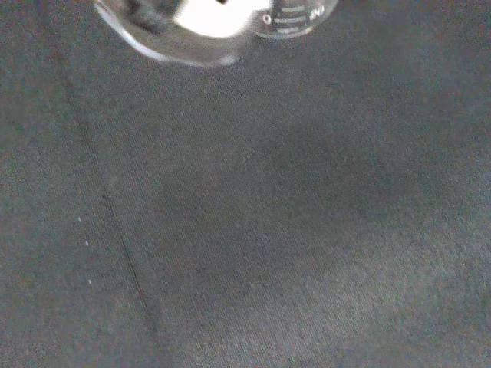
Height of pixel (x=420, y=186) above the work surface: 0.0 inches
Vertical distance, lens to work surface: 6.3 inches
